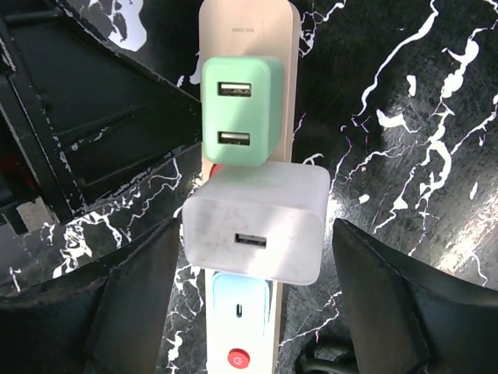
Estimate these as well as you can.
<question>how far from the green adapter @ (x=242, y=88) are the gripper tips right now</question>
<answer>roughly 2.3 in</answer>
